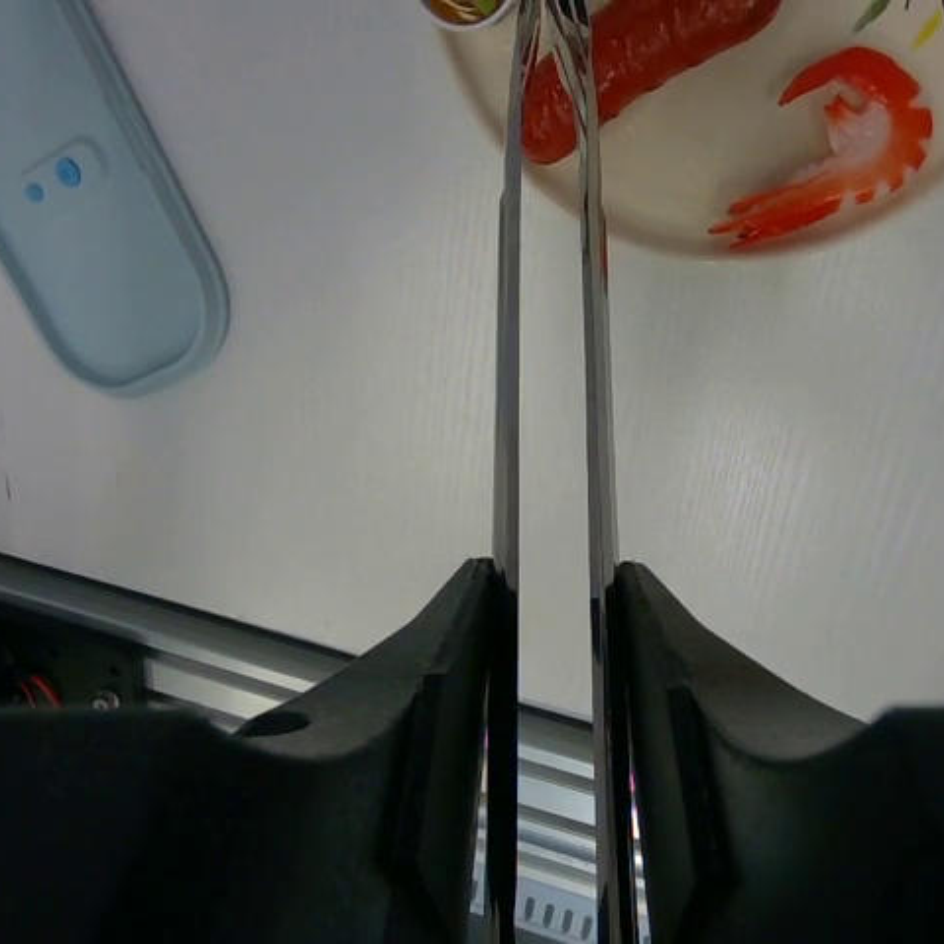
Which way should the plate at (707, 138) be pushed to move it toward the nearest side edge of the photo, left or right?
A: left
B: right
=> B
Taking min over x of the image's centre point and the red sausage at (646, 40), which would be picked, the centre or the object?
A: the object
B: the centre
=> B
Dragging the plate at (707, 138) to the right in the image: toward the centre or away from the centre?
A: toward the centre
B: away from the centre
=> B
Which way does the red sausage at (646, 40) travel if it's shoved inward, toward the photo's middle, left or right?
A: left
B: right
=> A
